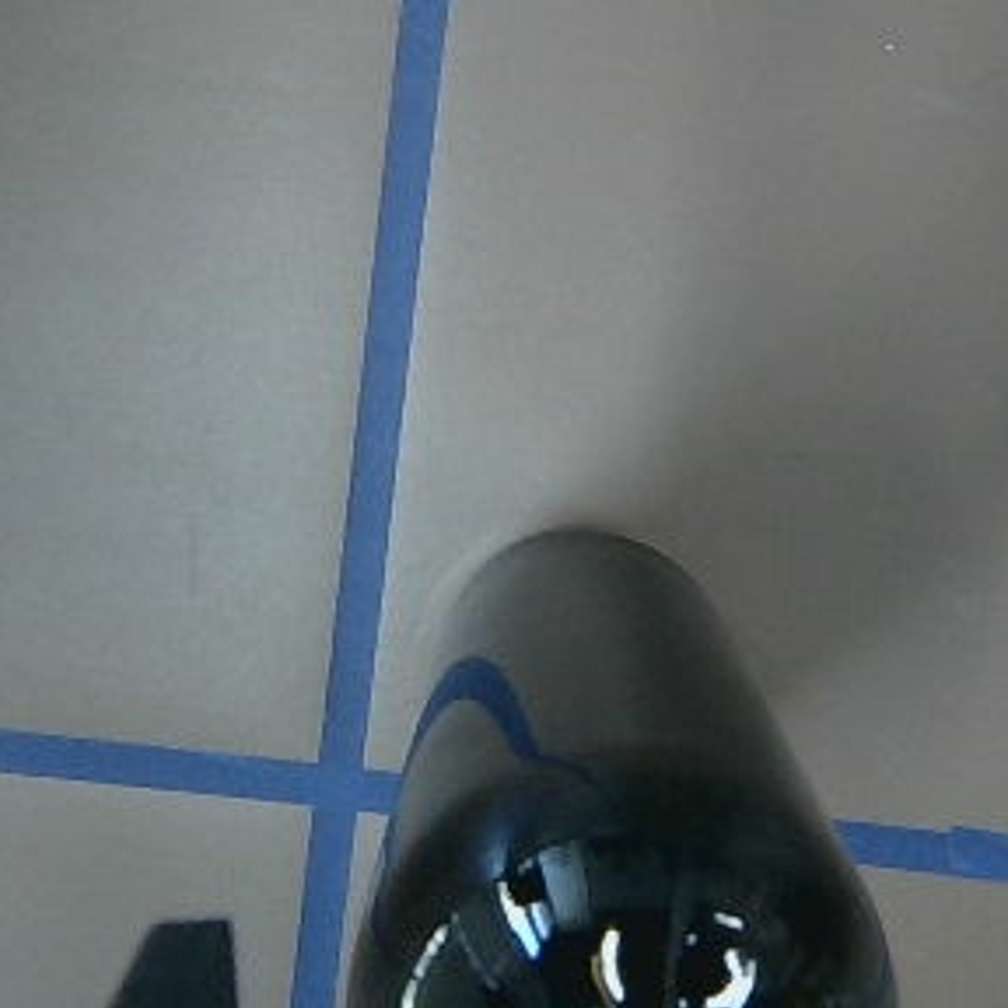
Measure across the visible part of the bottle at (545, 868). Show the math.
Actual span ≈ 6.2 cm
Edges: (379, 868), (852, 868)
Span in the image = 852 − 379 = 473 px
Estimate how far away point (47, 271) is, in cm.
34.9
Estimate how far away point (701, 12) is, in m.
0.343
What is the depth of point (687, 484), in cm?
35.5
